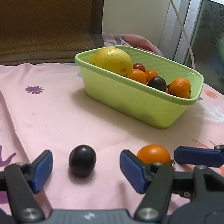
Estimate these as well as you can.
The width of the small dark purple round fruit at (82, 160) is 2cm.
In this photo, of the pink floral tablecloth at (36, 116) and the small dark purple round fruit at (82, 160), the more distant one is the pink floral tablecloth.
